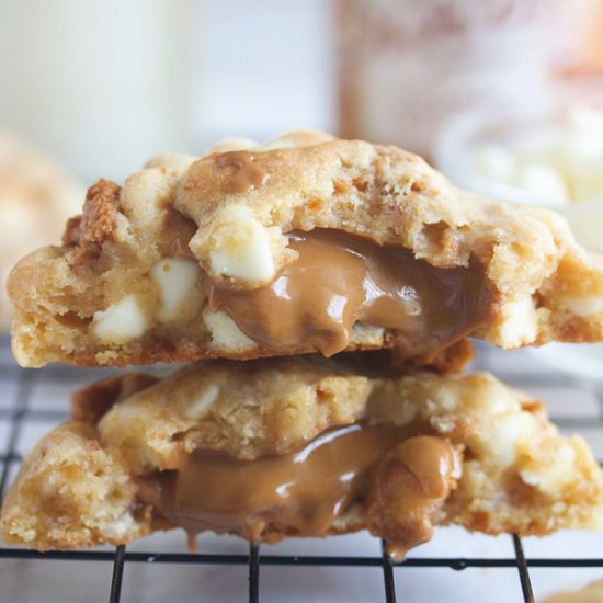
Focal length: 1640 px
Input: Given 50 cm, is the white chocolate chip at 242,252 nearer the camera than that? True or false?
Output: True
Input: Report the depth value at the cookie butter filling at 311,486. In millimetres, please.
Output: 257 mm or so.
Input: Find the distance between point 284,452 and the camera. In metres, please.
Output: It's 0.257 m away.
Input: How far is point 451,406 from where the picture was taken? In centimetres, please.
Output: Close to 26.1 cm.
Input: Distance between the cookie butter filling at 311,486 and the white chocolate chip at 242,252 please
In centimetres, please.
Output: Roughly 4.3 cm.
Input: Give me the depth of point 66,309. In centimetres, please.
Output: It's about 24.6 cm away.
